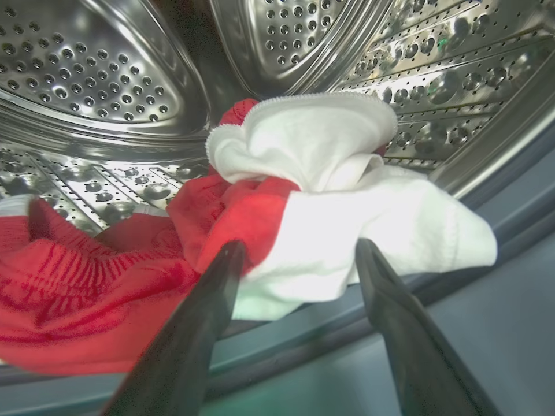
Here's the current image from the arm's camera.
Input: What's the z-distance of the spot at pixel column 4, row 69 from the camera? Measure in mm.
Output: 284 millimeters.
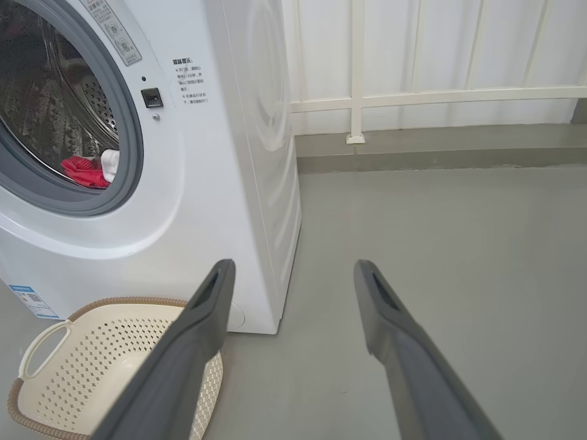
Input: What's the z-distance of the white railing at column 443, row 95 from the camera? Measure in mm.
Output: 1228 millimeters.
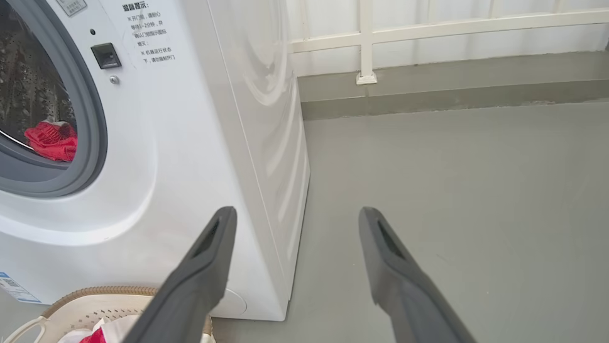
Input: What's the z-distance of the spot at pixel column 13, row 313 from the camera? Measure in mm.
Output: 630 millimeters.
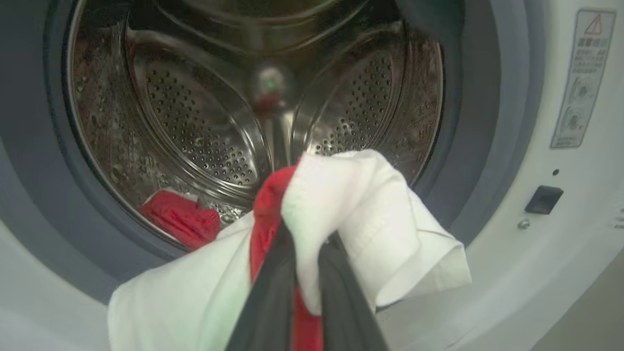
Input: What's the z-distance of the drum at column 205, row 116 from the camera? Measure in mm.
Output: 509 millimeters.
